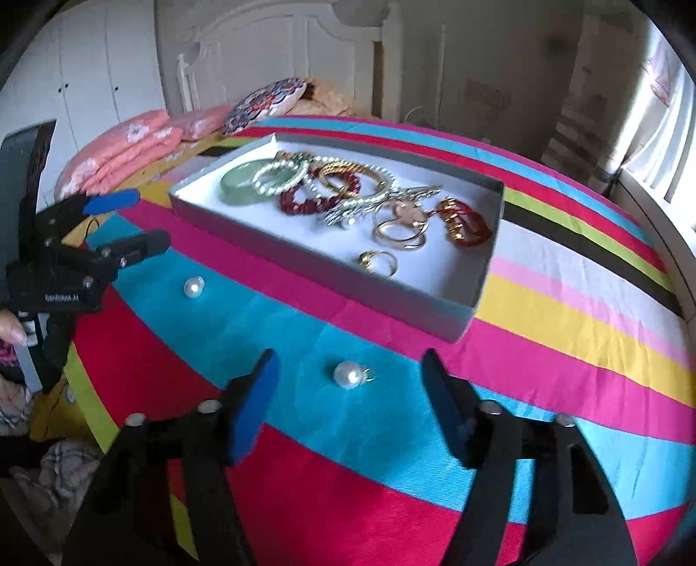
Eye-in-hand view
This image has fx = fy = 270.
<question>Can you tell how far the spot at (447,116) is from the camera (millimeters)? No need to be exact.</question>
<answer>866 millimeters.</answer>
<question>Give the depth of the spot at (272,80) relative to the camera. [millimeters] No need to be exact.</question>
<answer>I'd estimate 1018 millimeters.</answer>
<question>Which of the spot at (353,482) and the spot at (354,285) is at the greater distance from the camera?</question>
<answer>The spot at (354,285), it's more distant.</answer>
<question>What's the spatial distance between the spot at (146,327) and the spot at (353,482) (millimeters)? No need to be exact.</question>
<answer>approx 165 millimeters</answer>
